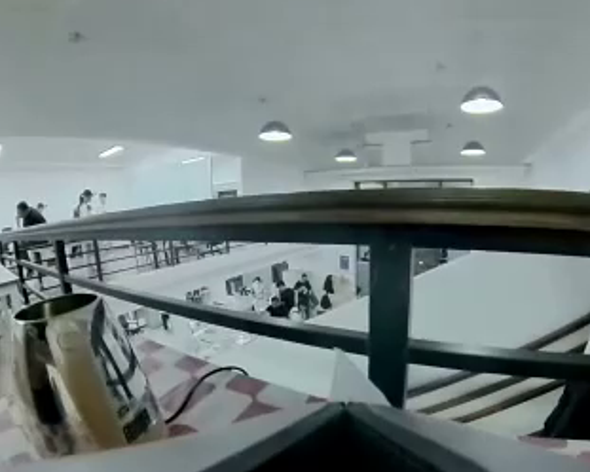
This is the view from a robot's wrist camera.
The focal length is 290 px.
Q1. Give the 3D distance separating the point at (488, 383) and the point at (410, 264). (in centimetres) Number only.
A1. 180.8

Q2. Give the 3D distance separating the point at (156, 378) and the point at (257, 237). (in centimetres) Number only.
A2. 31.5

Q3. Give the 3D distance separating the point at (401, 6) and the point at (255, 18). (in centimetres) Number only.
A3. 184.2

Q4. Find the distance between the point at (257, 237) and the camera. (in centimetres) Number only.
A4. 51.7

Q5. between the point at (401, 6) and the point at (410, 264) which is further from camera
A5. point at (401, 6)

Q6. Judge whether the point at (156, 378) lies more than 20 centimetres away from the camera. Yes or no?
A6. Yes

Q7. Determine whether the point at (255, 18) or the point at (372, 361) is closer to the camera.
A7. point at (372, 361)

